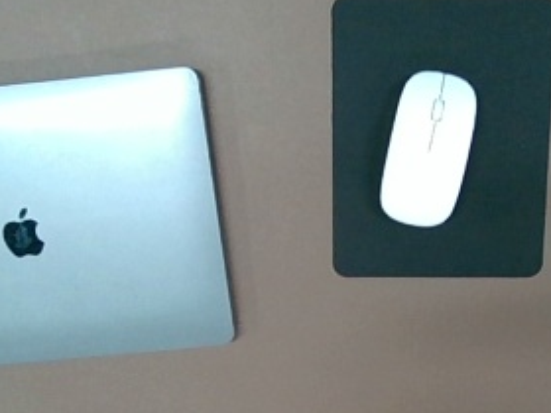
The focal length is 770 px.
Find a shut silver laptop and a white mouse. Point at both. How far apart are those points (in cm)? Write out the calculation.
Shut silver laptop: pixel (26, 244), depth ≈ 58.4 cm
White mouse: pixel (431, 148), depth ≈ 55.3 cm
Difference across the image ≈ 31.6 cm
Depth difference = 58.4 - 55.3 = 3.1 cm
Distance = √(difference across the image² + depth difference²) = √(31.6² + 3.1²) = 31.8 cm
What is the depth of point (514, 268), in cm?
60.3
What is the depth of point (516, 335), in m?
0.617
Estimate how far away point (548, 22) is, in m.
0.555
